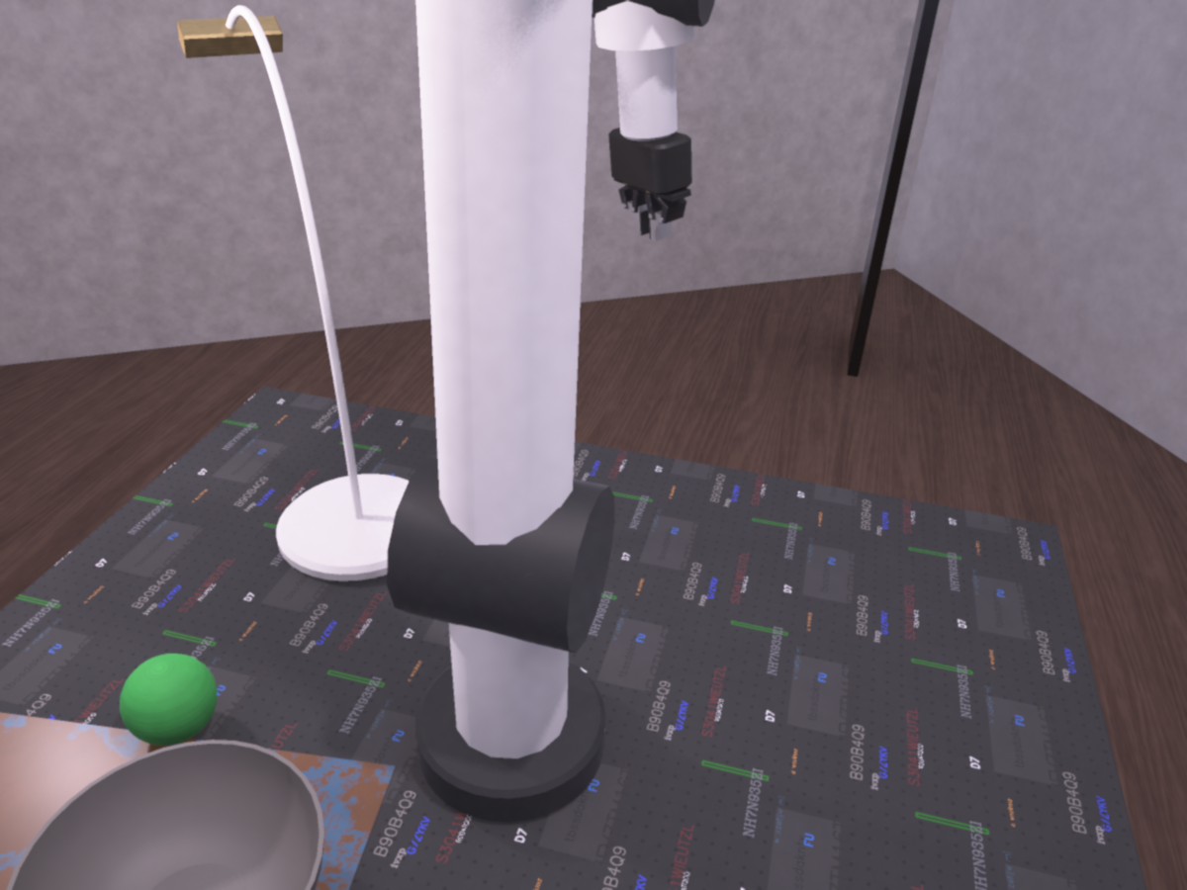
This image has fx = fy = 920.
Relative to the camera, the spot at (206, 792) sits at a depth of 62.9 centimetres.
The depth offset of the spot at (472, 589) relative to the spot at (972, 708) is -19.6 centimetres.
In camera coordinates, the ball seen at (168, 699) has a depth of 66.0 centimetres.
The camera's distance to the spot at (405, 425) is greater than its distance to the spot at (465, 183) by 64.1 centimetres.
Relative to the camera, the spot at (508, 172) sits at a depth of 43.6 centimetres.
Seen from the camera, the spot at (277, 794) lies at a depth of 62.1 centimetres.
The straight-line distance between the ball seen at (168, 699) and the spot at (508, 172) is 46.7 centimetres.
